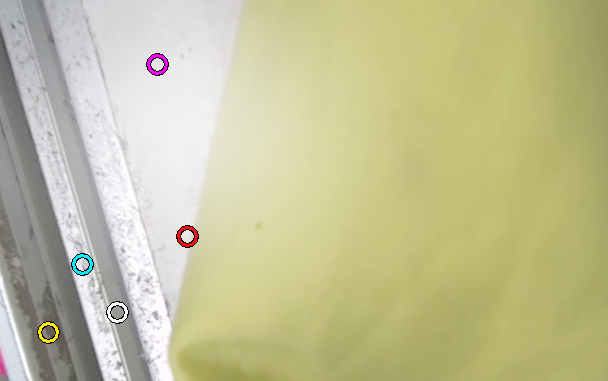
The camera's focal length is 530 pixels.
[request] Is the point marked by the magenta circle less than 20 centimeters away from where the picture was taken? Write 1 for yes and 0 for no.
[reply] 1
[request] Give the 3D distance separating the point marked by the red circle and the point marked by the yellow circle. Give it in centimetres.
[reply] Roughly 6.4 centimeters
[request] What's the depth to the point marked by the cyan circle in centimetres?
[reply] Roughly 15.1 centimeters
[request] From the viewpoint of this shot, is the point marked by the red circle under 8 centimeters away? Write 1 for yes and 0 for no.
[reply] 0
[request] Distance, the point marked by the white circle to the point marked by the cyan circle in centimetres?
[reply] Roughly 1.8 centimeters
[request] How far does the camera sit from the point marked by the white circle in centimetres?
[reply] Roughly 14.6 centimeters
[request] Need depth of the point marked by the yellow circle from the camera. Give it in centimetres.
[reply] Roughly 15.7 centimeters
